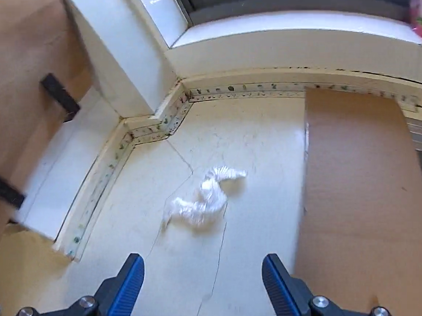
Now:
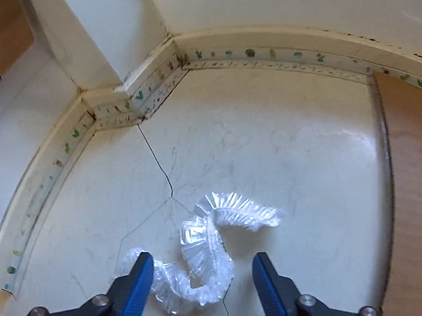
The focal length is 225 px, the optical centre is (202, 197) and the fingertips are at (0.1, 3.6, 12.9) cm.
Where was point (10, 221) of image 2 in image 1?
[77, 205]
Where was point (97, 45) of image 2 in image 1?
[134, 85]
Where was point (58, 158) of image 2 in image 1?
[111, 163]
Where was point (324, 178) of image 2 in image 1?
[271, 154]
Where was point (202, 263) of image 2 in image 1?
[211, 196]
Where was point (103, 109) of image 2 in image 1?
[140, 130]
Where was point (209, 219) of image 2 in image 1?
[213, 179]
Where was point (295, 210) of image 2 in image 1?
[255, 170]
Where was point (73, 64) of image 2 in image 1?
[116, 100]
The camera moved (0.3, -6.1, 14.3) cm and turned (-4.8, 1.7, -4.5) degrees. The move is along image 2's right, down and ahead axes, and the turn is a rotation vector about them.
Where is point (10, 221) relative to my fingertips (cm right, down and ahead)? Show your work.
In image 1: (77, 205)
Lens distortion: too large to triangulate
Depth ≈ 18.5 cm
Right of the camera ≈ -22.0 cm
Down from the camera ≈ 2.7 cm
Offset = (right, down, depth) − fingertips = (-22.0, 2.7, 18.5) − (0.1, 3.6, 12.9) = (-22.1, -0.9, 5.6) cm
Between the fingers? no
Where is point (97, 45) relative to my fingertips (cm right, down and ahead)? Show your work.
In image 1: (134, 85)
Lens distortion: too large to triangulate
Depth ≈ 16.0 cm
Right of the camera ≈ -10.1 cm
Down from the camera ≈ -14.6 cm
Offset = (right, down, depth) − fingertips = (-10.1, -14.6, 16.0) − (0.1, 3.6, 12.9) = (-10.2, -18.2, 3.1) cm
Between the fingers? no
